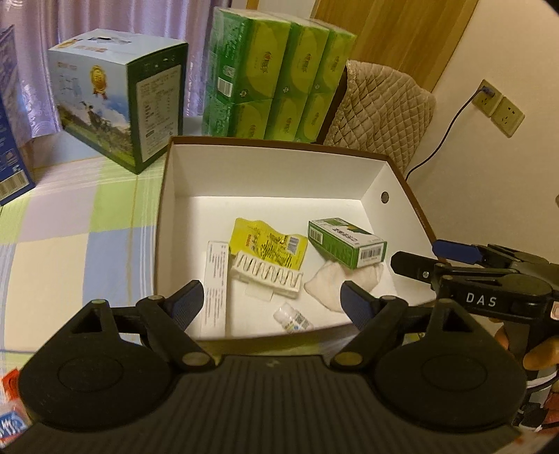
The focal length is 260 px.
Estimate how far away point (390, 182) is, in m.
0.401
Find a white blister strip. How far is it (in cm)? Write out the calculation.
Pixel: (267, 275)
Edges: (231, 262), (301, 287)
Size in the image = √((301 − 231)² + (287 − 262)²) = 74 px
Physical size ≈ 8.7 cm
Depth = focal length × physical size / size in the image = 260 × 8.7 / 74 = 30.6 cm
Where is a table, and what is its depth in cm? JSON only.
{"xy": [77, 224], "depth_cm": 31.6}
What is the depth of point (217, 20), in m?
0.288
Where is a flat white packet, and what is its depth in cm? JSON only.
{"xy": [216, 275], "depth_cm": 29.4}
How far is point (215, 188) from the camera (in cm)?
39.6
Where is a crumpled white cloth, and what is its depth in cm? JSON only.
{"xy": [328, 282], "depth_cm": 33.8}
